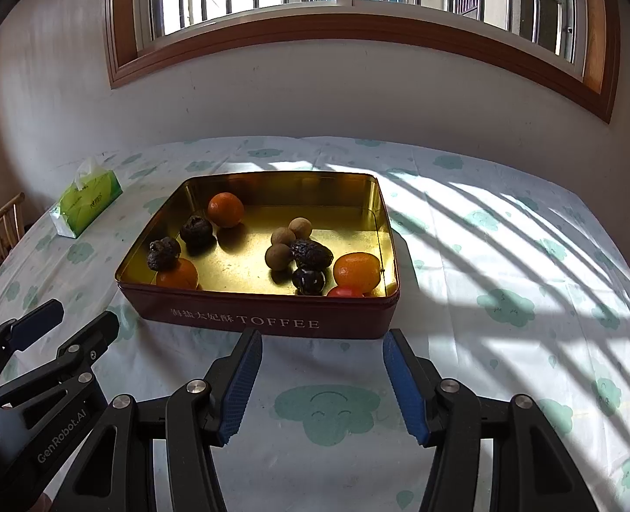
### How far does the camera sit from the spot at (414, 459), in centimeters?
12.8

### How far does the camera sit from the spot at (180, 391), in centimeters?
6.8

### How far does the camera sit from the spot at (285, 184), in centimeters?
30.8

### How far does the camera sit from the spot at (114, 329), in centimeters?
12.7

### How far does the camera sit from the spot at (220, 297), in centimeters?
17.4

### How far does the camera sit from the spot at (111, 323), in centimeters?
12.4

